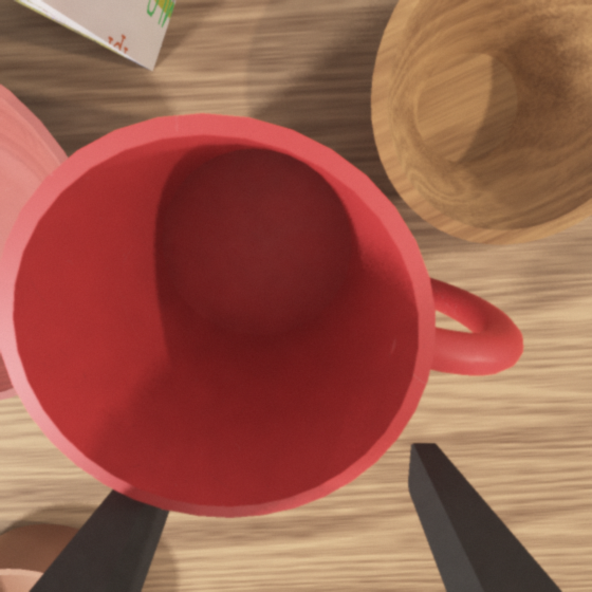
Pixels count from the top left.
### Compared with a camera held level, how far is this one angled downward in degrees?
72

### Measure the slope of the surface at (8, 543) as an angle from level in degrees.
80

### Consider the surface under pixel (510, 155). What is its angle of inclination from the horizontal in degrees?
59

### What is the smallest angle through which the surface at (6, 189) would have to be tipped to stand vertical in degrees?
90

